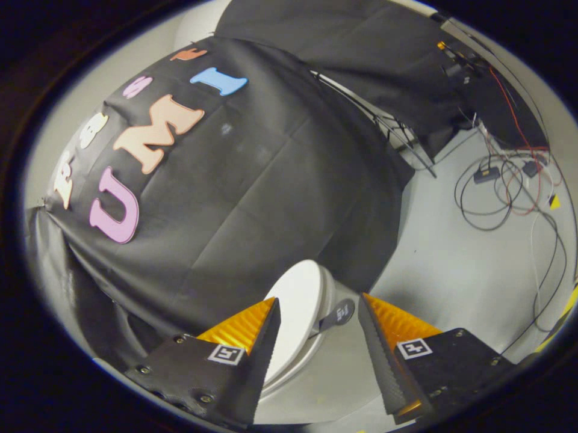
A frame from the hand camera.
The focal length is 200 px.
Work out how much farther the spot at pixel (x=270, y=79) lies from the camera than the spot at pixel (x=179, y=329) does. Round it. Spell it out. eleven centimetres
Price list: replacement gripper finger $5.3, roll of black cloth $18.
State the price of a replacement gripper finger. A replacement gripper finger costs $5.3.
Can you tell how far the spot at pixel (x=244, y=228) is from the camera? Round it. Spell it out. sixty-nine centimetres
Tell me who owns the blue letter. I can't tell from the photo who owns the blue letter.
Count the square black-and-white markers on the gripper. Two markers.
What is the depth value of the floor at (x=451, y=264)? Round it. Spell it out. thirty-eight centimetres
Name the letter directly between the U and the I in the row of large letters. The letter M is between the U and the I.
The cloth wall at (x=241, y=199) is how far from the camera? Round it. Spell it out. sixty-nine centimetres
